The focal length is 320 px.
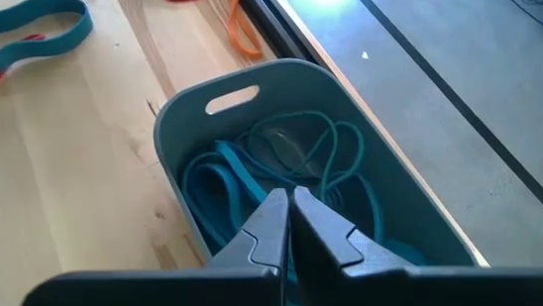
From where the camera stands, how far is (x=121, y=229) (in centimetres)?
17.5

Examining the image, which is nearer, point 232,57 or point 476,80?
point 232,57

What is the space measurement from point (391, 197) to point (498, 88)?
192.0 cm

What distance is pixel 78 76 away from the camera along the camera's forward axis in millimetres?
212

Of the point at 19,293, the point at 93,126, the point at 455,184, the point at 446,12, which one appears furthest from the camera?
the point at 446,12

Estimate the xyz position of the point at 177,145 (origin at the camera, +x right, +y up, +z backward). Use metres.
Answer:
(-0.047, 0.004, -0.160)

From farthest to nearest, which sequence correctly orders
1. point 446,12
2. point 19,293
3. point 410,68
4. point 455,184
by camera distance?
point 446,12 > point 410,68 > point 455,184 > point 19,293

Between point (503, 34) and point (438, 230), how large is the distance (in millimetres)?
2342

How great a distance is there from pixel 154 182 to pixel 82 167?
0.042m

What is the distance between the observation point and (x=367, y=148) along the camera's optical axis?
0.173 meters

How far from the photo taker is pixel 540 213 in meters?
1.359

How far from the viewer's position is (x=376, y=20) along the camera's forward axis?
5.760 ft

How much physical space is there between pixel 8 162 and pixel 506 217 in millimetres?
1597

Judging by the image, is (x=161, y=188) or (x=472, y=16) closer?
(x=161, y=188)

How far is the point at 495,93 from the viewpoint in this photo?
1.666 m

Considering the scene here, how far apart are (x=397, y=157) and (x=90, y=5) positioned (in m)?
0.249

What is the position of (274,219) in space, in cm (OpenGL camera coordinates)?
(0.1, -1.6, -8.0)

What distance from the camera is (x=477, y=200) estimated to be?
52.03 inches

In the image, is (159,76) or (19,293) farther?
(159,76)

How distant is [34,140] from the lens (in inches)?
7.31

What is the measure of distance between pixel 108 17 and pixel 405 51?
171.1cm

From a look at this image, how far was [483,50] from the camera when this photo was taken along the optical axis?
1821 millimetres

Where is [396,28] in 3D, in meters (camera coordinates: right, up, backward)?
(0.682, 0.681, -1.757)
